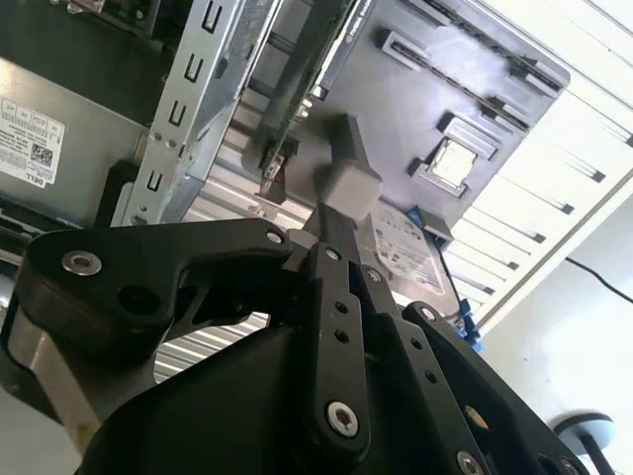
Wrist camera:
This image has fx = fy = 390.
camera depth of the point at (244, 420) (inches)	2.4
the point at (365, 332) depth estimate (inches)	4.1
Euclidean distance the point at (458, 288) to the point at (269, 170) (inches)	10.8
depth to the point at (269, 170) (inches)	11.3
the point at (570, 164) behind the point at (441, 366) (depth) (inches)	10.5
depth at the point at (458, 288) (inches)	17.5
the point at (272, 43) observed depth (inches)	12.4
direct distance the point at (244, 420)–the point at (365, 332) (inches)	1.9
